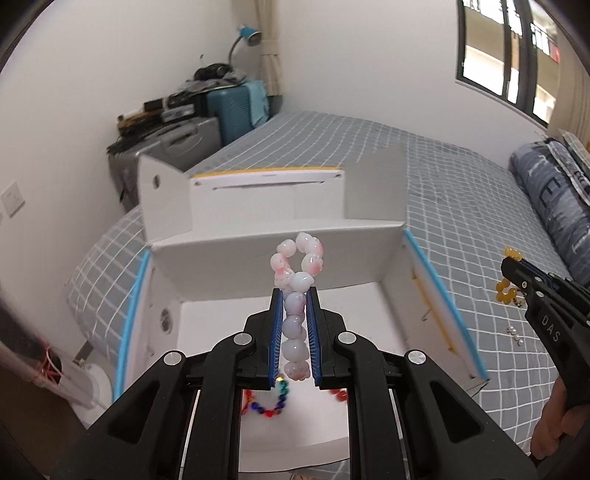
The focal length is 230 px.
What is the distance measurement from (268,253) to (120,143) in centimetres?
74.2

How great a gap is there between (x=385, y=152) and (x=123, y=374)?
432 mm

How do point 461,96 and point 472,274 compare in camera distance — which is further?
point 461,96

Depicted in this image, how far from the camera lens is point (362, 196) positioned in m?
0.42

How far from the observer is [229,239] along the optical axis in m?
0.25

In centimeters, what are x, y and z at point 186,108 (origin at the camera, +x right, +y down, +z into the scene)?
(-43.6, -54.4, 72.9)

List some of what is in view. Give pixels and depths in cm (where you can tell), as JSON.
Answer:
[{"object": "open white box", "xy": [258, 259], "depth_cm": 28.0}, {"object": "yellow beads", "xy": [506, 292]}, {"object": "pink-and-white bead bracelet", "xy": [297, 273]}]

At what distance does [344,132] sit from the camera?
3.150 ft

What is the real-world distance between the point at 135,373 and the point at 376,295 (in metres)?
0.34

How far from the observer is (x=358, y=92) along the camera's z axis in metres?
0.99

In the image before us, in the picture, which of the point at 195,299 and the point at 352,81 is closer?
the point at 195,299

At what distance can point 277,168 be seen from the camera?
0.47m

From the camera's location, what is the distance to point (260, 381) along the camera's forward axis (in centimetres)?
6.0

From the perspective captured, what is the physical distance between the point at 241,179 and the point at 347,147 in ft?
1.92

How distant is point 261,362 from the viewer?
0.07 meters

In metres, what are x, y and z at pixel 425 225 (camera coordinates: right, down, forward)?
(0.331, -0.042, 0.499)

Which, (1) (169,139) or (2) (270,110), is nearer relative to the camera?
(1) (169,139)

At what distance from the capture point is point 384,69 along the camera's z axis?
845 millimetres
